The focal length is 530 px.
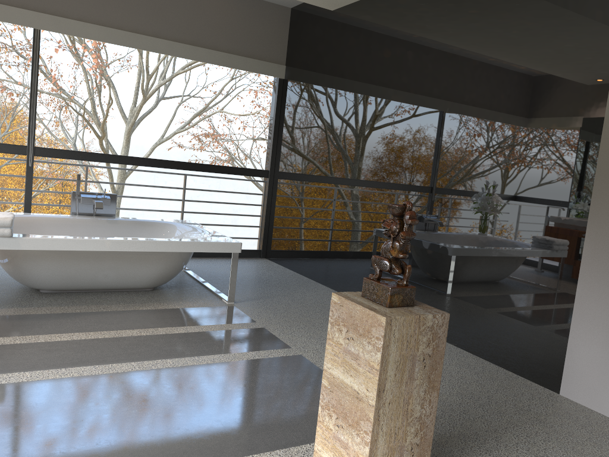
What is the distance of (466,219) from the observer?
375 cm

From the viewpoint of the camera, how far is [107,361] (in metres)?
2.86

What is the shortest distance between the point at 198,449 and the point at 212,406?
38 centimetres

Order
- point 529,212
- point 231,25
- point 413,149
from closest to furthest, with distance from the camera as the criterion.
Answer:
1. point 529,212
2. point 413,149
3. point 231,25

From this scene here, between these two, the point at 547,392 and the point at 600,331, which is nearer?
the point at 600,331

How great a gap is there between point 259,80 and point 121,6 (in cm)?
337

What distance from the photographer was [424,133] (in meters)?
4.16

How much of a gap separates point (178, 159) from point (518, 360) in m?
5.48

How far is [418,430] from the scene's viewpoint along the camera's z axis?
6.12 ft

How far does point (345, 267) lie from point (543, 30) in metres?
2.62

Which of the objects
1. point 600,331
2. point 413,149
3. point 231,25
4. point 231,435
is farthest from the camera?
point 231,25

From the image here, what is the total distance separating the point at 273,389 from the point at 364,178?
8.33 feet

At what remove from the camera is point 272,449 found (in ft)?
7.07

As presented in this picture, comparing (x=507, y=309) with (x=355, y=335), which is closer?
(x=355, y=335)

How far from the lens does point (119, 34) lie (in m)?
5.31

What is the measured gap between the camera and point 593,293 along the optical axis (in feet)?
9.64

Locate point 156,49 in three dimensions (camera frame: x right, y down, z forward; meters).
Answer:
(-1.54, -1.82, 5.51)

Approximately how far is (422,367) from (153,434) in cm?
115

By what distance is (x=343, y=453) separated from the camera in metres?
1.89

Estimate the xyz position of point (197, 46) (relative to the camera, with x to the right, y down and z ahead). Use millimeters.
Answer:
(-1160, -1917, 5730)

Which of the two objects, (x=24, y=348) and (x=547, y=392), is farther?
(x=547, y=392)

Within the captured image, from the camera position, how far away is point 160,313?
383 centimetres

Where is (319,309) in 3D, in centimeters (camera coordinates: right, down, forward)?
(13, 72, 441)
